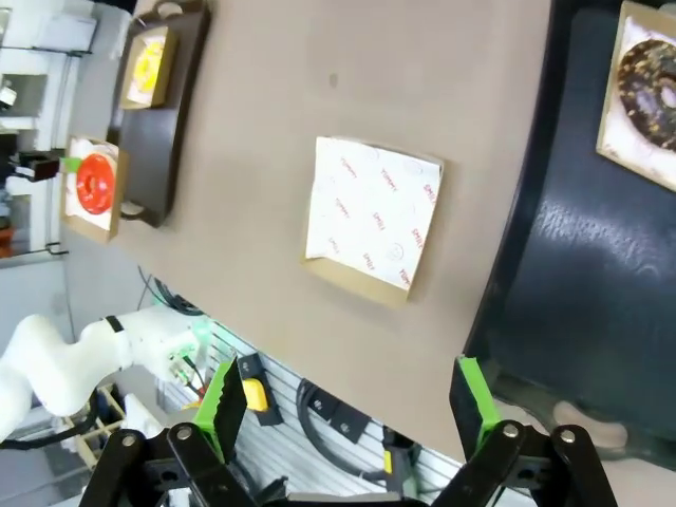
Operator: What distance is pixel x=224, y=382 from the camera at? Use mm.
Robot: 118
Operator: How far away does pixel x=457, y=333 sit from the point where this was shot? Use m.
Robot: 0.349
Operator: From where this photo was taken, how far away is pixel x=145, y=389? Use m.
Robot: 2.563
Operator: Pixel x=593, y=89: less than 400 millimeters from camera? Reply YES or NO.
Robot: YES
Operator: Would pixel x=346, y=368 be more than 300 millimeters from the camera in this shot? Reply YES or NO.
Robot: YES
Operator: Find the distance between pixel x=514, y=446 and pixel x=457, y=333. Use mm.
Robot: 275
